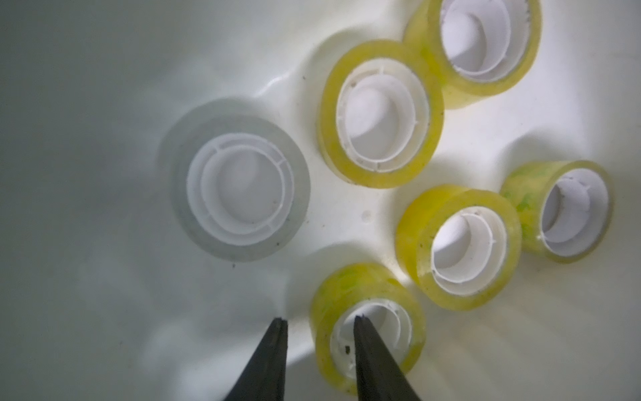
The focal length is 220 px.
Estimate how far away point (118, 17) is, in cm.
8.4
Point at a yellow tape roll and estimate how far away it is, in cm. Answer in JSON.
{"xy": [381, 92], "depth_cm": 9.7}
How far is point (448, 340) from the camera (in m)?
0.11
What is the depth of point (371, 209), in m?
0.11
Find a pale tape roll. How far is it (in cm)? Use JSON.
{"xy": [461, 270], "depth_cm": 11.1}
